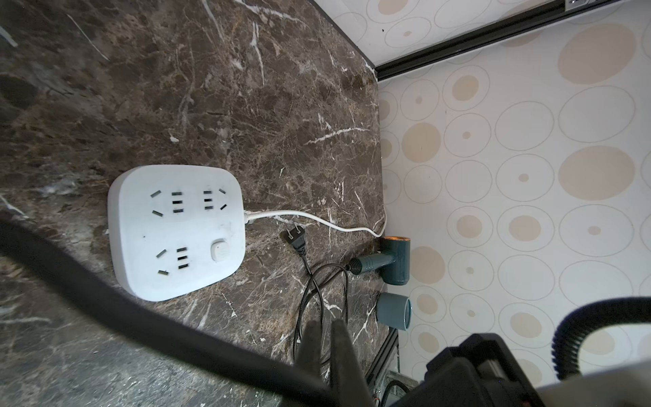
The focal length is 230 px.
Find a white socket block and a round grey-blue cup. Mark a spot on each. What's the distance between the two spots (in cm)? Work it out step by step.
White socket block: pixel (175, 207), depth ≈ 17.9 cm
Round grey-blue cup: pixel (394, 304), depth ≈ 57.2 cm
Offset in the image plane ≈ 37.8 cm
Depth offset = 57.2 − 17.9 = 39.3 cm
Straight-line distance = √(offset in the image plane² + depth offset²) = √(37.8² + 39.3²) = 54.5 cm
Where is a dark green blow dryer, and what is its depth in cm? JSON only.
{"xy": [390, 262], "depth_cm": 55.8}
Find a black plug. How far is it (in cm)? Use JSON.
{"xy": [295, 236], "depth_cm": 32.0}
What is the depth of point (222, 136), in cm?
24.5
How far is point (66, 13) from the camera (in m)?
0.153
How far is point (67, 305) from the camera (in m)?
0.150
